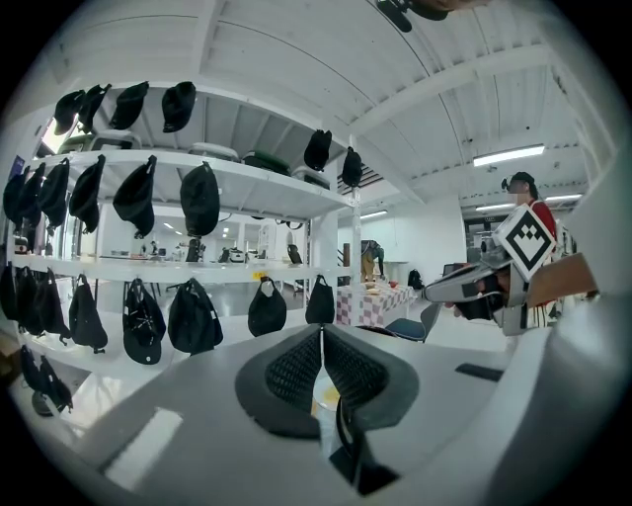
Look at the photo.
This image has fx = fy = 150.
Camera-to-surface at (313, 263) range? Round it.
approx. 138 centimeters
distance camera the surface at (402, 157)
Round it.
approx. 226 centimeters
What's the camera's distance to the surface at (447, 207)? Round it.
approx. 318 centimeters
The surface at (427, 184) is less than 100 centimeters from camera, true? True or false?
false
I want to know how far the surface at (209, 198) is from the surface at (331, 216). Round it.
approx. 109 centimeters
The surface at (209, 198) or the surface at (398, 232), which one's closer?
the surface at (209, 198)
